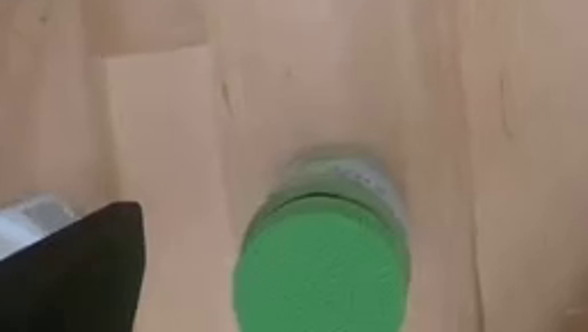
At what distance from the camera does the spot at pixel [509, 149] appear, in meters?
0.27

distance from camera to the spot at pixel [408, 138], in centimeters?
27

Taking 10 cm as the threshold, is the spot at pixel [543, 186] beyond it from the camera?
yes

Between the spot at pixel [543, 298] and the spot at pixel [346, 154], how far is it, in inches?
4

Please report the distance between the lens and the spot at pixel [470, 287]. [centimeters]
28

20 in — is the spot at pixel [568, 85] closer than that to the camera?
yes

